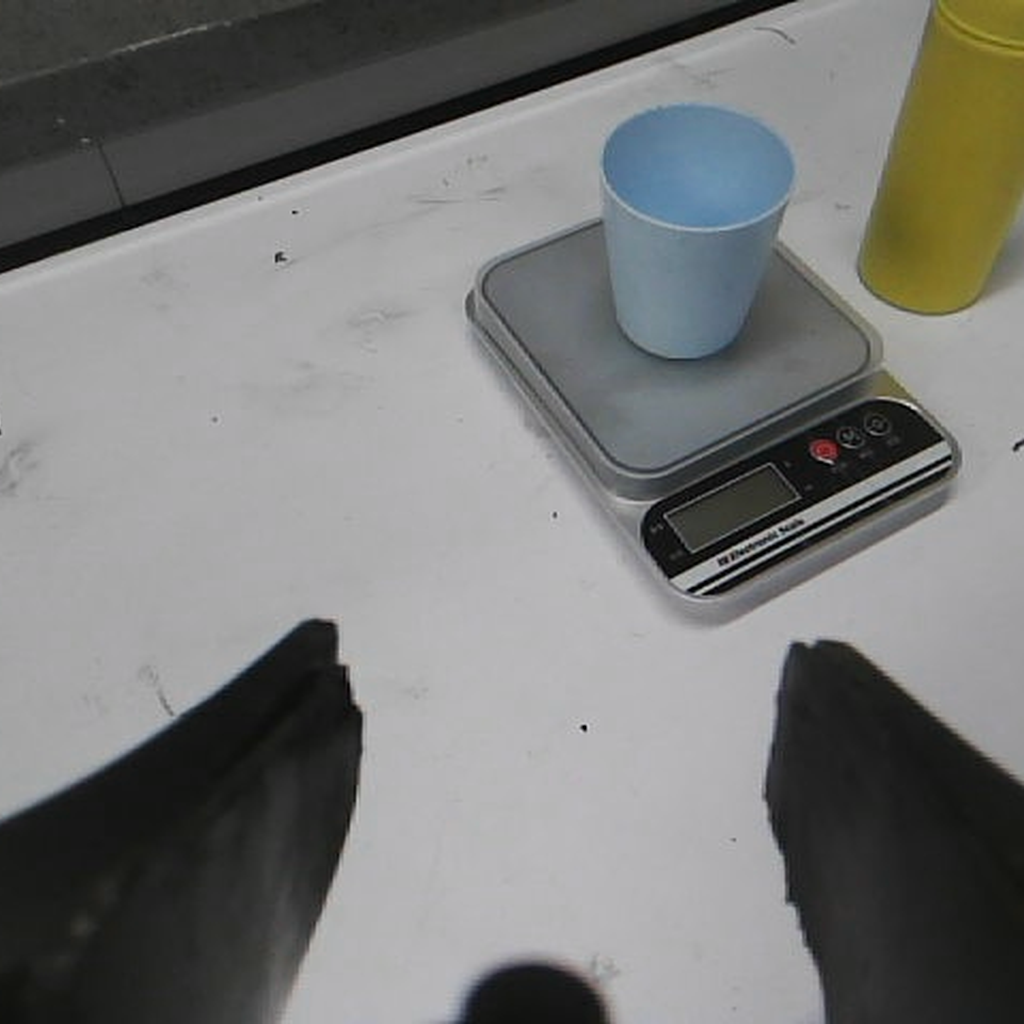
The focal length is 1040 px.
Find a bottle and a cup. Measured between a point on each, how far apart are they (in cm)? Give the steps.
Bottle: pixel (997, 62), depth ≈ 41.6 cm
Cup: pixel (698, 176), depth ≈ 43.8 cm
Gap in the image plane ≈ 12.1 cm
Depth gap = 43.8 − 41.6 = 2.2 cm
Distance = √(gap in the image plane² + depth gap²) = √(12.1² + 2.2²) = 12.3 cm
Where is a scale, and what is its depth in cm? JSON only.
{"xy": [749, 464], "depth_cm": 43.6}
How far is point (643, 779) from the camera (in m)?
0.377
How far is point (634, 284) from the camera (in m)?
0.420
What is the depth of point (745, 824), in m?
0.368
